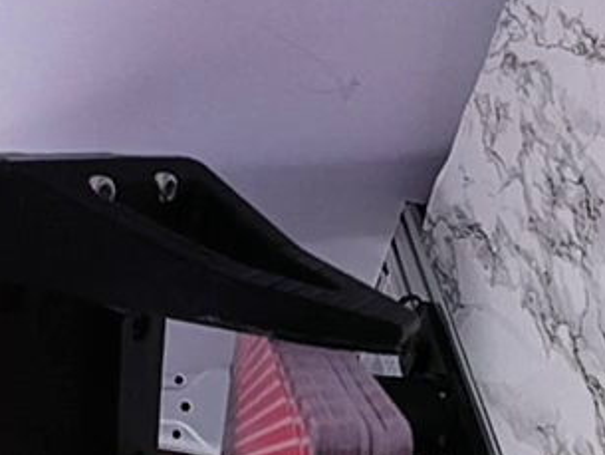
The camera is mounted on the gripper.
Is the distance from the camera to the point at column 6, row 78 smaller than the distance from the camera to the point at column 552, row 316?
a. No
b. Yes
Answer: a
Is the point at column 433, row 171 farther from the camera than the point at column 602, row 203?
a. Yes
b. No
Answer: a
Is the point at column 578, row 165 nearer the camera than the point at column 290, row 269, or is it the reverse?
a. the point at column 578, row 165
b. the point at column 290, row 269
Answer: b
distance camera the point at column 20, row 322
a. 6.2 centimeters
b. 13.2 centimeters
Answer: b
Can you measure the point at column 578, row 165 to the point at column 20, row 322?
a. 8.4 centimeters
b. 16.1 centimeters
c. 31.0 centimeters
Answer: c
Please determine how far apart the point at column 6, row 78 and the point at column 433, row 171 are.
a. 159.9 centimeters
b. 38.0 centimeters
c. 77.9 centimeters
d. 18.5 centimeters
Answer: b
